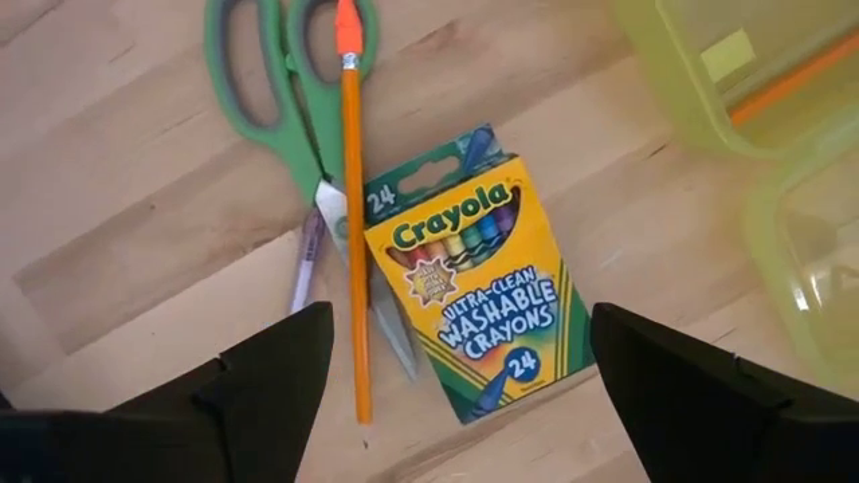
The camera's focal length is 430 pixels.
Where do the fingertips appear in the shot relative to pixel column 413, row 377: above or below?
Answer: Above.
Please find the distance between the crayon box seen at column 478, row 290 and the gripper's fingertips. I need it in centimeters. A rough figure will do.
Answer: Approx. 8 cm.
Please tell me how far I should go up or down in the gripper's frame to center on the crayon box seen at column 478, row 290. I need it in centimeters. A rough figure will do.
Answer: Down: 3 cm.
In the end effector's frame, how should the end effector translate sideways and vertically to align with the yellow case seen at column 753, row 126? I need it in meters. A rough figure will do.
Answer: Right: 0.15 m, up: 0.04 m.
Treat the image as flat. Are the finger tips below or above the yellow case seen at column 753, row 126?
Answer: Below.
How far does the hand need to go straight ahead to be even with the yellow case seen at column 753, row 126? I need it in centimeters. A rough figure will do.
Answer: Approx. 12 cm.
